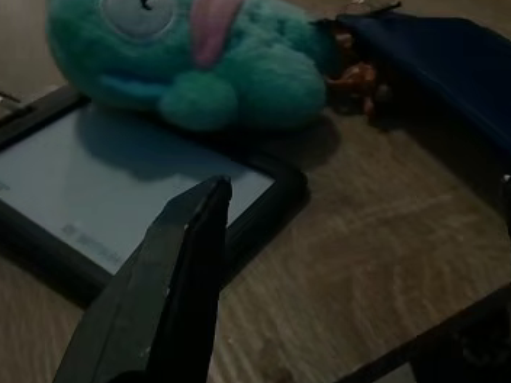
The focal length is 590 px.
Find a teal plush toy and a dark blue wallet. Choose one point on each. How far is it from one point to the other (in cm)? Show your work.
Teal plush toy: at (186, 47), depth ≈ 19.1 cm
Dark blue wallet: at (504, 96), depth ≈ 19.3 cm
Gap in the image plane ≈ 10.6 cm
Depth gap = 19.3 - 19.1 = 0.2 cm
Distance = √(gap in the image plane² + depth gap²) = √(10.6² + 0.2²) = 10.6 cm
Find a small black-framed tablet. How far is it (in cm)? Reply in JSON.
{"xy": [106, 184], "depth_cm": 17.9}
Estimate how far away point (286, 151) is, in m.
0.202
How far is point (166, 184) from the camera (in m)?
0.179
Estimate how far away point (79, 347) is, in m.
0.069
